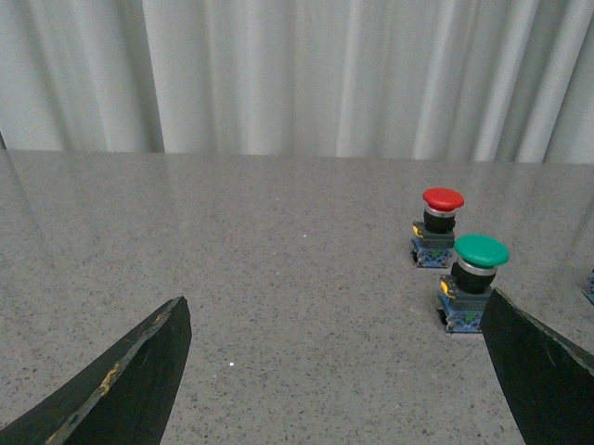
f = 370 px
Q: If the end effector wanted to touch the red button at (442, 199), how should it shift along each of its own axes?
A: right by 12.7 cm, down by 8.4 cm, forward by 23.5 cm
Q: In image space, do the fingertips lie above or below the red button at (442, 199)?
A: below
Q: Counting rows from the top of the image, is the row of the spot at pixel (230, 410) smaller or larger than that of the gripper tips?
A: larger
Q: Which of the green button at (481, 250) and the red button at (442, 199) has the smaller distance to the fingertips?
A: green button
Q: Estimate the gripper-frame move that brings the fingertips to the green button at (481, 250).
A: right by 12.7 cm, down by 8.5 cm, forward by 15.0 cm
